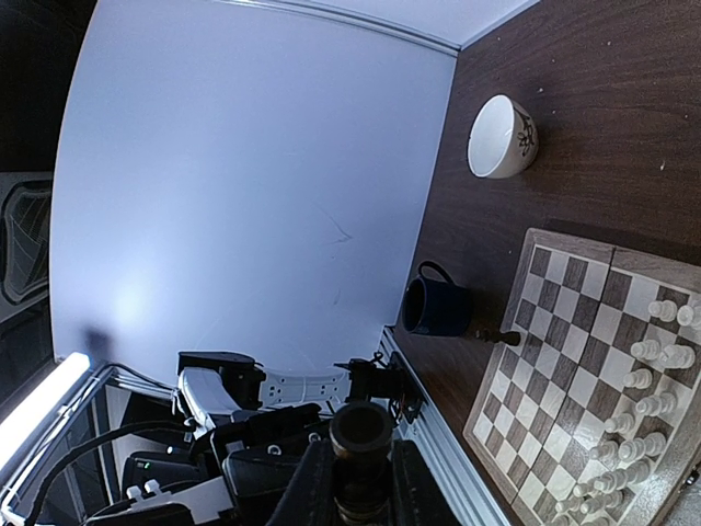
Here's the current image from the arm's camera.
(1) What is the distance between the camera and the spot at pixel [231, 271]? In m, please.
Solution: about 0.846 m
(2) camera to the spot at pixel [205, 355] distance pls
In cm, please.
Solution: about 49.1 cm
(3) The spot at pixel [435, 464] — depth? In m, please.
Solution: about 0.542 m
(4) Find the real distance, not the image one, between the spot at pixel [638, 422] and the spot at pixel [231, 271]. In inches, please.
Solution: about 32.4 in
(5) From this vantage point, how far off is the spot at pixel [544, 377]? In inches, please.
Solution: about 13.1 in
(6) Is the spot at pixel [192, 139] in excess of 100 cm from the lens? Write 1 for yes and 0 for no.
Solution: 0
